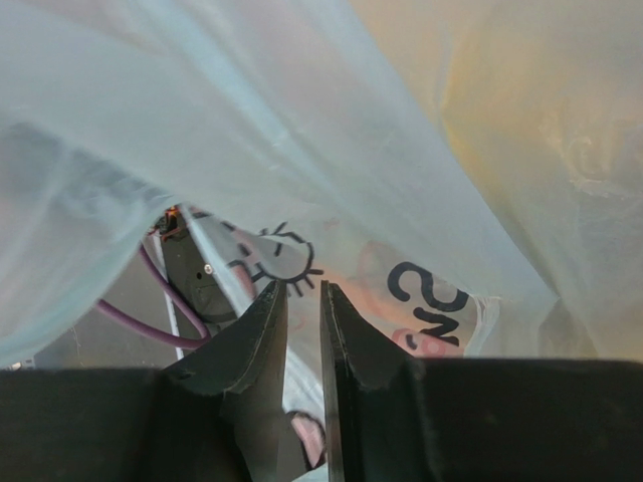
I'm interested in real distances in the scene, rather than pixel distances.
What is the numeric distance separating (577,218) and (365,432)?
0.178 metres

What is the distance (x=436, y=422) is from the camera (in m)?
0.032

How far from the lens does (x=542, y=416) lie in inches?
1.26

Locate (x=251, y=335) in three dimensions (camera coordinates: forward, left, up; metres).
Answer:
(0.094, 0.015, -0.021)

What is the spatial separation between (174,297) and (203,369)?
340 mm

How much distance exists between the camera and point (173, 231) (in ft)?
1.274

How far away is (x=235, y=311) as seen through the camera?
0.352m

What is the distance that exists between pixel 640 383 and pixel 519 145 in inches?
7.56

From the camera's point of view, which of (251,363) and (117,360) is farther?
(117,360)

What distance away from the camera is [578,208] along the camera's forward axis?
0.192 metres

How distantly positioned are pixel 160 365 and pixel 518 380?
1.450 ft

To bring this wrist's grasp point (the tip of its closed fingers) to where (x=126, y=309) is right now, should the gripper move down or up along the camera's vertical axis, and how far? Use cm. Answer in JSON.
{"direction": "down", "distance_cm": 5.6}

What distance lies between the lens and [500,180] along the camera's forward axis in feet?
0.681

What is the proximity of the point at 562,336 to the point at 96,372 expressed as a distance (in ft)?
0.666

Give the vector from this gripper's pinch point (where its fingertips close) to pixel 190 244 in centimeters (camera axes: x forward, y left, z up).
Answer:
(22.7, 10.9, 1.4)

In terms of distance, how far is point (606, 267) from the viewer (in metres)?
0.187

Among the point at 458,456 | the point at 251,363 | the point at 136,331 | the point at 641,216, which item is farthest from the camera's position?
the point at 136,331

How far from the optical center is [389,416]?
0.045 meters

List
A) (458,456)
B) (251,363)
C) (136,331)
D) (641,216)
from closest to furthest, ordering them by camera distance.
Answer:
(458,456) < (251,363) < (641,216) < (136,331)

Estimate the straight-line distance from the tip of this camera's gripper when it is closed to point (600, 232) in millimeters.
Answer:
133

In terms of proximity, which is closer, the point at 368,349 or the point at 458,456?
the point at 458,456

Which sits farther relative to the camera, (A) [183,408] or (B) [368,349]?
(B) [368,349]

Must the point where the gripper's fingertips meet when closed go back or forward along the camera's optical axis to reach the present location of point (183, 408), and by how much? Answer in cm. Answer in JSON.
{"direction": "back", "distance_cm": 10.8}

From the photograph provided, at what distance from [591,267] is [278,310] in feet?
0.477

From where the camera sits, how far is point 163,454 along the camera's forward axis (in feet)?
0.120

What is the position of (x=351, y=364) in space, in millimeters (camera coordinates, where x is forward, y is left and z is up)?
(78, -5, -22)

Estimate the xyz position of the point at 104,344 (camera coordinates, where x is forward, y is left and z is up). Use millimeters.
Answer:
(484, 248, -119)
